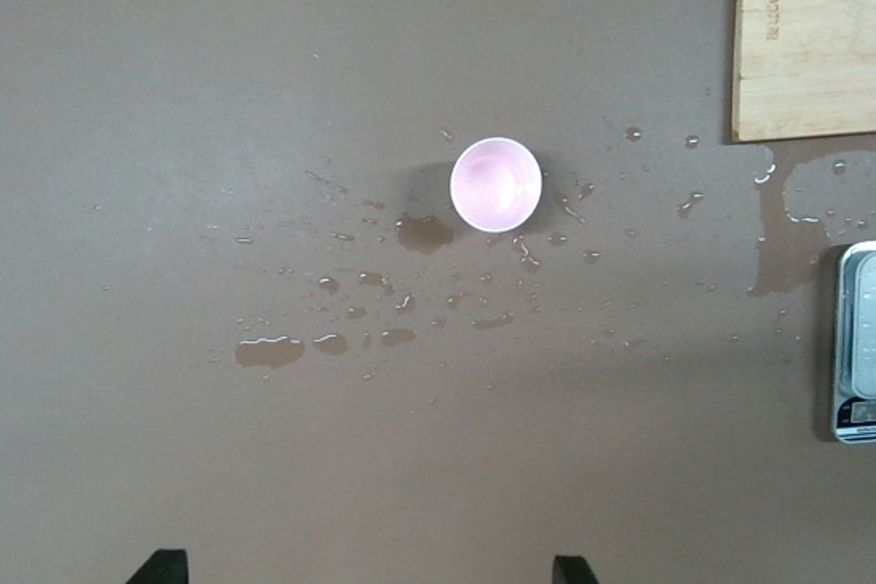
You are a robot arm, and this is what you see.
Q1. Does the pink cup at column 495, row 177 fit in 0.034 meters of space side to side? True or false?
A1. false

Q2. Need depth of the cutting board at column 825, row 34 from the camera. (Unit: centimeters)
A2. approximately 54.7 centimeters

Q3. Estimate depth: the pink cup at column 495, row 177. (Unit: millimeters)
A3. approximately 582 millimeters

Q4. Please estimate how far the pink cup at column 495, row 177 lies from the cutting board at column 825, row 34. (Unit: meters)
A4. approximately 0.315 meters

